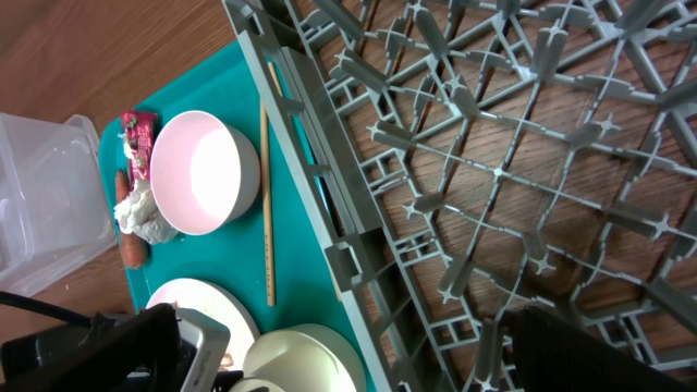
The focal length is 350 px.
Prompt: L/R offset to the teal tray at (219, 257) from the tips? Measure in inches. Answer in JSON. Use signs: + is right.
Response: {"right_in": -5.6}

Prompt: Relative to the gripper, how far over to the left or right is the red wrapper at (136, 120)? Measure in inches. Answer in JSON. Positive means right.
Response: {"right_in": -9.4}

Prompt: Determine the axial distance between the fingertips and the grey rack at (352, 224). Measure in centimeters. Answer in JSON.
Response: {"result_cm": 14.7}

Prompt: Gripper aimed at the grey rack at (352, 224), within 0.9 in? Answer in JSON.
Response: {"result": false}

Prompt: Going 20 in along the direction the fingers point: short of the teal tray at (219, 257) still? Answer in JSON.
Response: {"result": false}

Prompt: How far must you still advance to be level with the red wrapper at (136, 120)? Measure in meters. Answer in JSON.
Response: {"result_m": 0.322}

